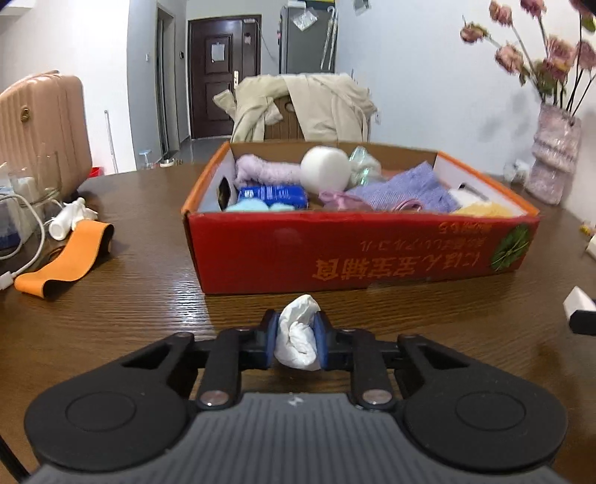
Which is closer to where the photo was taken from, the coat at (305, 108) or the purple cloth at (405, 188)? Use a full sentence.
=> Of the two, the coat at (305, 108) and the purple cloth at (405, 188), the one nearest the camera is the purple cloth.
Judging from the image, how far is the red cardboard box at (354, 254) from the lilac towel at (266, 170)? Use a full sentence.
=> distance from the red cardboard box at (354, 254) to the lilac towel at (266, 170) is roughly 182 mm
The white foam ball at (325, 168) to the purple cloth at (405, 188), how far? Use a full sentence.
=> The actual distance between the white foam ball at (325, 168) and the purple cloth at (405, 188) is close to 100 mm.
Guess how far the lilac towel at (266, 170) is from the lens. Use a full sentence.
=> From the lens, the lilac towel at (266, 170) is about 327 mm away.
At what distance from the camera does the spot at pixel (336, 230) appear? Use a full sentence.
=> The z-distance from the camera to the spot at pixel (336, 230) is 181 mm.
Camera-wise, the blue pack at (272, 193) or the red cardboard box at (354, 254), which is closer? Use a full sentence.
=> Of the blue pack at (272, 193) and the red cardboard box at (354, 254), nearest the camera position is the red cardboard box.
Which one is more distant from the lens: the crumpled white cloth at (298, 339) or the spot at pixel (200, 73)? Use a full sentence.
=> Of the crumpled white cloth at (298, 339) and the spot at pixel (200, 73), the one farther from the camera is the spot at pixel (200, 73).
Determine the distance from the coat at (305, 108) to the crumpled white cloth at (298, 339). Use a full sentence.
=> Measured in 3D, the distance from the coat at (305, 108) to the crumpled white cloth at (298, 339) is 974 mm.
